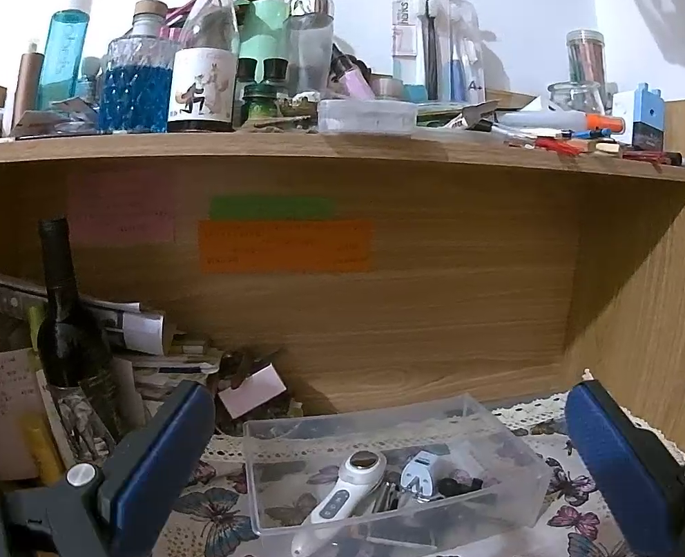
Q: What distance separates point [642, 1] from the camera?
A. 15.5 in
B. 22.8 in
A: A
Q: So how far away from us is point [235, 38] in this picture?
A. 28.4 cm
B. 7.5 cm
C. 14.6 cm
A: A
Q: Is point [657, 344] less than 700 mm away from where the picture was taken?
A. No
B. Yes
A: B
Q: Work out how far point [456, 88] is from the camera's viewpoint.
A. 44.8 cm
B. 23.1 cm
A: A
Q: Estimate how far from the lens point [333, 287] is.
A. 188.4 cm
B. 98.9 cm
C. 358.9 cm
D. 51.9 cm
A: D
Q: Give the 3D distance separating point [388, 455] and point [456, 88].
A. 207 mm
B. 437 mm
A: B
